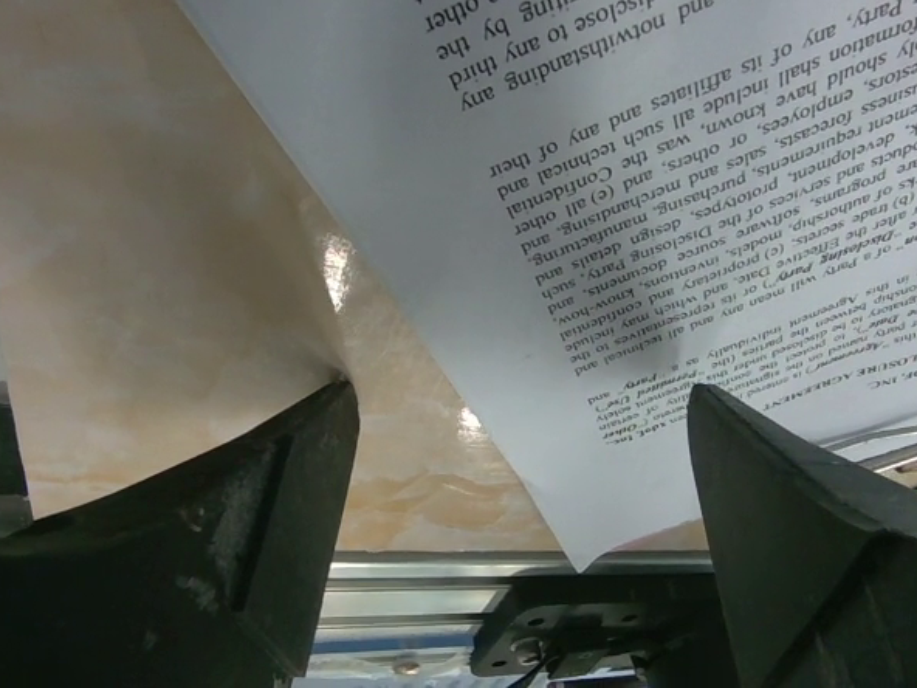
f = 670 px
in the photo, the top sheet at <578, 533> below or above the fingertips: below
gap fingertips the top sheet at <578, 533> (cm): 8.1
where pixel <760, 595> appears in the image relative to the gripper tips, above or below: below
